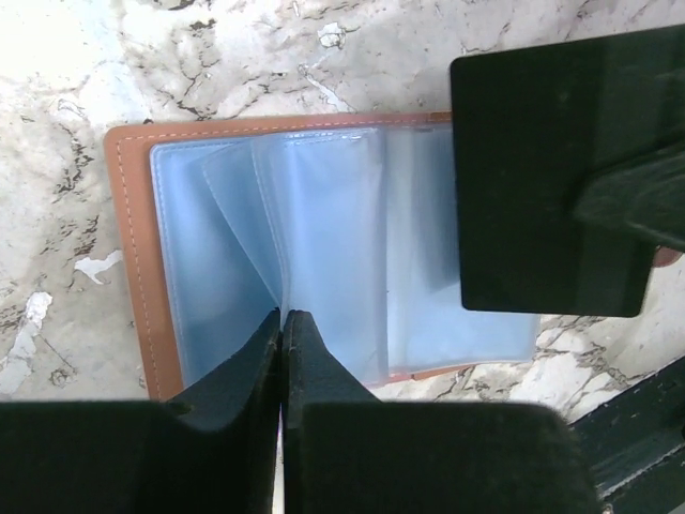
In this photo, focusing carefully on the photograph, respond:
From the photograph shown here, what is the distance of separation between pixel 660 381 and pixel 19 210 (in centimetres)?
31.8

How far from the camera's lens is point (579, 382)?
0.244 meters

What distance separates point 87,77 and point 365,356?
13.0 cm

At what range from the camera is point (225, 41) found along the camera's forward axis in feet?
0.428

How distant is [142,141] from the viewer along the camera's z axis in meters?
0.129

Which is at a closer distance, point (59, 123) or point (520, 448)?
point (520, 448)

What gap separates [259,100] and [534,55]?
75 millimetres

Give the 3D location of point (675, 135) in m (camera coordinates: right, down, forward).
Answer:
(0.080, -0.029, 0.117)

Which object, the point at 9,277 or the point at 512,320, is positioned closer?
the point at 9,277

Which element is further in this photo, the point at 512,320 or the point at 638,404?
the point at 638,404

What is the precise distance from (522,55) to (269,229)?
0.281 feet

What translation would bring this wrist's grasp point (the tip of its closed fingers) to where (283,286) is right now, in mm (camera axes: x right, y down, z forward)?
(-2, -10, 8)

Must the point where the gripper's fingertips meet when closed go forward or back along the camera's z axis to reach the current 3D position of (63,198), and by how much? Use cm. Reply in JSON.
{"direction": "back", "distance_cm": 2.3}

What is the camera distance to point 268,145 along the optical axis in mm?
141

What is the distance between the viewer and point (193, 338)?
5.93 inches

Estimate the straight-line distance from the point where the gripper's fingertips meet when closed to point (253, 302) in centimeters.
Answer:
1.5

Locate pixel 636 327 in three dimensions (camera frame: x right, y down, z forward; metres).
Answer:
(0.150, 0.036, 0.248)

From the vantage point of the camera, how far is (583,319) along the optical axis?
0.752 feet

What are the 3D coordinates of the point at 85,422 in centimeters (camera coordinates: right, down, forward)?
(-1.8, 1.2, 3.1)

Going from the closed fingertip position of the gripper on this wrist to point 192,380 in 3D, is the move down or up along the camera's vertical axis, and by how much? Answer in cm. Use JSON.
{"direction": "down", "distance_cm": 2.2}

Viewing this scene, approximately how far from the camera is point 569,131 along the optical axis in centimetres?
12.3

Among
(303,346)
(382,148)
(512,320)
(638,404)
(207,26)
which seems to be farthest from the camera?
(638,404)

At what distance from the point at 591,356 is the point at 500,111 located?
167mm

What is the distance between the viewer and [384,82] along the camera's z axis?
0.153 m

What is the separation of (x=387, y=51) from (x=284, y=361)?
4.13 inches

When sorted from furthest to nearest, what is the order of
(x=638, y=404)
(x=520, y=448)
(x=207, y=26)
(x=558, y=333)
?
(x=638, y=404) → (x=558, y=333) → (x=207, y=26) → (x=520, y=448)

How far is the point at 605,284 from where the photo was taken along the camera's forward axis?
143 millimetres
